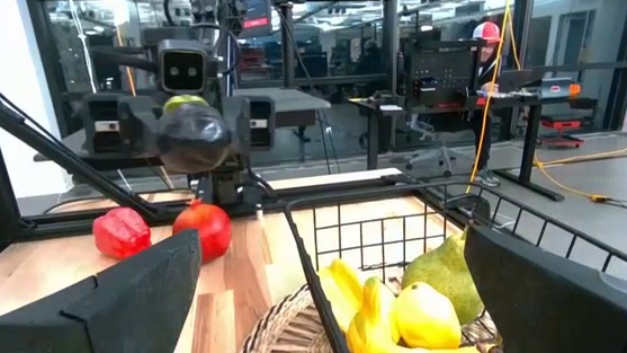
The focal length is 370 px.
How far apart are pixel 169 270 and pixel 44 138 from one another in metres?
0.63

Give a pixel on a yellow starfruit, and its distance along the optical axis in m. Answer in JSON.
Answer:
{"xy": [338, 288], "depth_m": 0.342}

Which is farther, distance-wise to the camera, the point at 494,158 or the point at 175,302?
the point at 494,158

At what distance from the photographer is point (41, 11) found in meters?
3.07

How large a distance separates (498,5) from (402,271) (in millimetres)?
4056

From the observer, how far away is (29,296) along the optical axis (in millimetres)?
443

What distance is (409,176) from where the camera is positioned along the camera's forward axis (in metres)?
0.78

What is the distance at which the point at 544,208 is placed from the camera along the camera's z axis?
2540 millimetres

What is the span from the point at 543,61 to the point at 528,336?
454.3 centimetres

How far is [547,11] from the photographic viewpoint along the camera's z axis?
3671 millimetres

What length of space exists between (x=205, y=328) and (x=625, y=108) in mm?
5064

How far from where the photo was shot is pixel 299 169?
3470 mm

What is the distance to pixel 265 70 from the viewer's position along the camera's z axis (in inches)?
134.58

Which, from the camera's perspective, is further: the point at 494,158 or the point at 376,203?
the point at 494,158

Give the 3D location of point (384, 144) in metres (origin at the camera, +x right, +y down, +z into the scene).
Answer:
(0.684, -0.304, 3.550)

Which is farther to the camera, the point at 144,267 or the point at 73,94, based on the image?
the point at 73,94

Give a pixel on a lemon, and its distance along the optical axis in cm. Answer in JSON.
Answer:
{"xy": [422, 312], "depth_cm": 29.6}

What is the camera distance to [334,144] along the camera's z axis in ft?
12.27

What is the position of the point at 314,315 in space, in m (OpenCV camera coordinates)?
(0.001, 0.150, 0.393)
